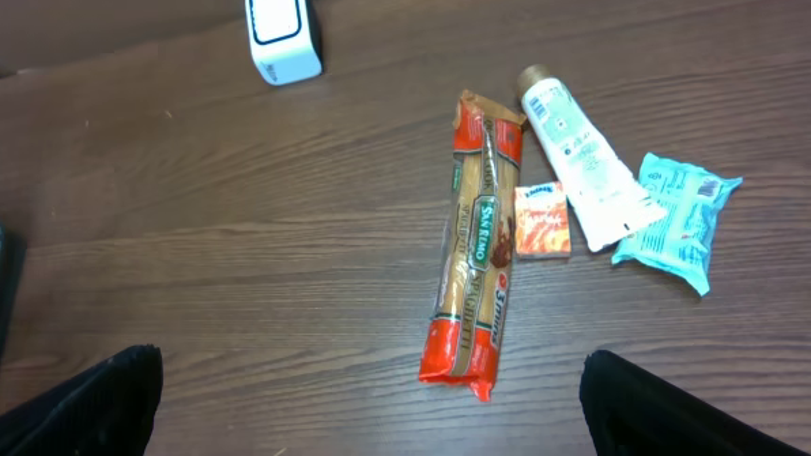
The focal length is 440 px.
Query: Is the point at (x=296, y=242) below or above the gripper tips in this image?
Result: The point at (x=296, y=242) appears above the gripper tips in the image.
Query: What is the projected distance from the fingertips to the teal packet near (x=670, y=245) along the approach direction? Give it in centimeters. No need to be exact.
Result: 29 cm in the pointing direction.
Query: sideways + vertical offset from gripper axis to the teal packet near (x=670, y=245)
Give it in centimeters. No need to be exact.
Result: You'd move 28 cm right and 13 cm down.
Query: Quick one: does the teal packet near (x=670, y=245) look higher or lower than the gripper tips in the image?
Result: In the image, the teal packet near (x=670, y=245) appears higher than the gripper tips.
